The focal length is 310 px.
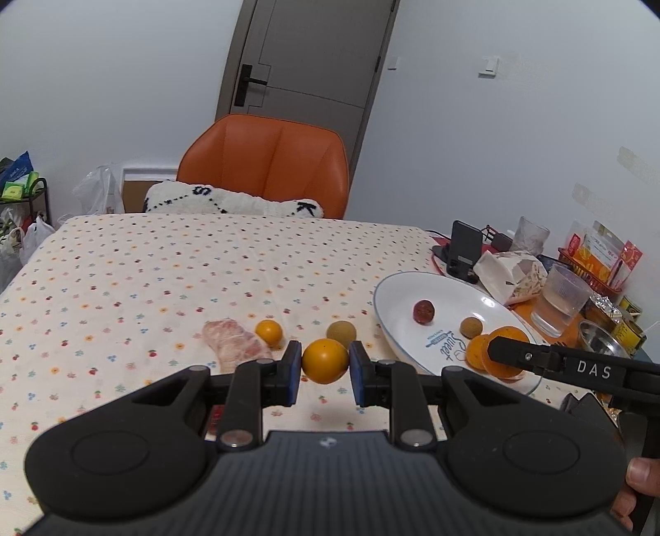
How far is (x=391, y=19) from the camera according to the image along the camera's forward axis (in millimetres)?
1347

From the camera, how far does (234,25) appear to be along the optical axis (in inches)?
44.75

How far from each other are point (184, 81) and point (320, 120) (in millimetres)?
801

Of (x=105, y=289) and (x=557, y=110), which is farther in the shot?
(x=557, y=110)

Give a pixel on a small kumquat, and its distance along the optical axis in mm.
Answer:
(268,332), 256 mm

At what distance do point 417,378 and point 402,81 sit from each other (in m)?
1.721

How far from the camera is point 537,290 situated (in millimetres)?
453

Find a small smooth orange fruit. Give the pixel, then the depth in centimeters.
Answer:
(325,361), 13.6 centimeters

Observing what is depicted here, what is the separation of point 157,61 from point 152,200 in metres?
1.066

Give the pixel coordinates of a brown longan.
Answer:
[340, 333]

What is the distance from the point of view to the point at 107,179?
1.140 m

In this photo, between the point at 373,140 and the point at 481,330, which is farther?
the point at 373,140

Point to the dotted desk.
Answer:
(165,268)

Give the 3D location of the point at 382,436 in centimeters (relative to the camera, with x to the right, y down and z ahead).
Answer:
(1.2, 3.5, 6.1)

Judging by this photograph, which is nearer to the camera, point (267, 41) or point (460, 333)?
point (460, 333)

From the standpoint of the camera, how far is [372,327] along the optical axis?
0.323m

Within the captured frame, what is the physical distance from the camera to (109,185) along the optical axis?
116.2 centimetres

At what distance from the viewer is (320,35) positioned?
1.310m

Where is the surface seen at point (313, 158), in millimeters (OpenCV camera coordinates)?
(-38, -314, 781)

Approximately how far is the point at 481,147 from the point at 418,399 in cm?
120.9

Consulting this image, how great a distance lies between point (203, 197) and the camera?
701 mm
